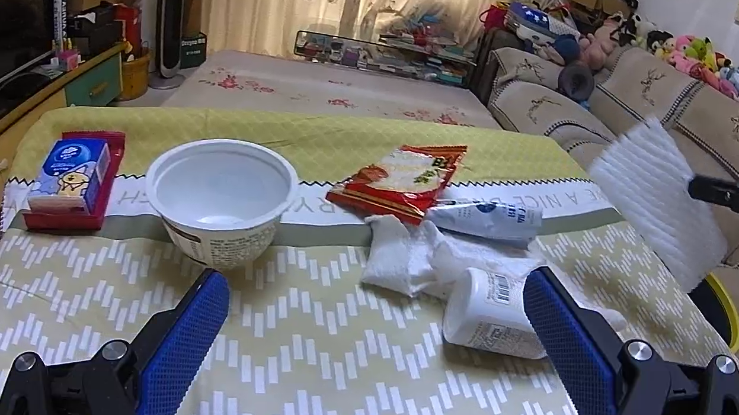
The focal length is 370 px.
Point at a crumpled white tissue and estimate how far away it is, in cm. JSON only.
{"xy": [411, 252], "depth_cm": 21.8}
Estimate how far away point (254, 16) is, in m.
2.40
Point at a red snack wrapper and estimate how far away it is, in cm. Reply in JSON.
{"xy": [405, 177], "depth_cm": 28.7}
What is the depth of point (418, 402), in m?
0.16
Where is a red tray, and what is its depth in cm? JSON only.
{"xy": [111, 192], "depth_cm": 22.5}
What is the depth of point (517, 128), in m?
1.76
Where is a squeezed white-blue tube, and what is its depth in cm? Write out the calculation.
Pixel: (485, 218)
Edge pixels: (481, 238), (486, 202)
Size in the image = √((486 − 481)² + (238 − 202)²) = 36 px
Physical size ≈ 2.8 cm
Distance from the camera = focal length × physical size ÷ size in the image = 370 × 2.8 ÷ 36 = 28.8 cm
